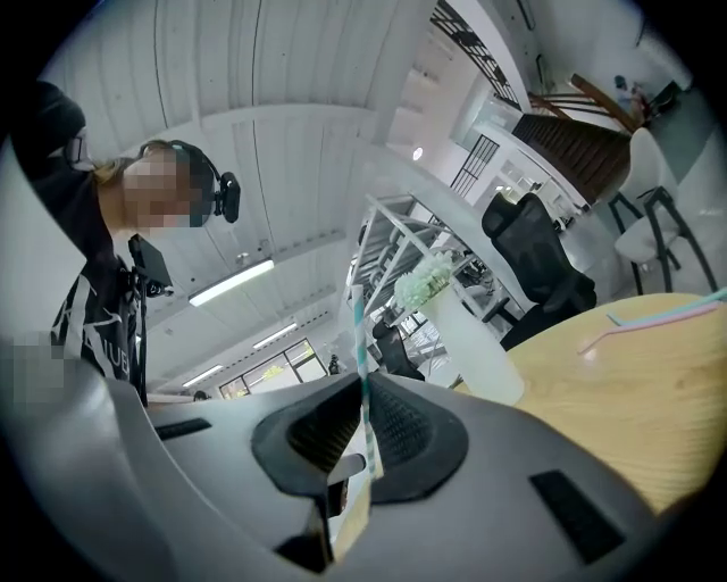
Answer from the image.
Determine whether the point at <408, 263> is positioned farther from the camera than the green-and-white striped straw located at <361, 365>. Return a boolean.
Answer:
True
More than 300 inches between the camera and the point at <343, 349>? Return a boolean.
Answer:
False
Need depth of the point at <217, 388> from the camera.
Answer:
About 380.5 centimetres.
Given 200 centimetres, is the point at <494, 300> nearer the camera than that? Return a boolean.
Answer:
True
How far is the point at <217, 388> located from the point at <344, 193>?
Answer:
About 624.0 centimetres.
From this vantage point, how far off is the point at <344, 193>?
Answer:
About 237.5 centimetres.
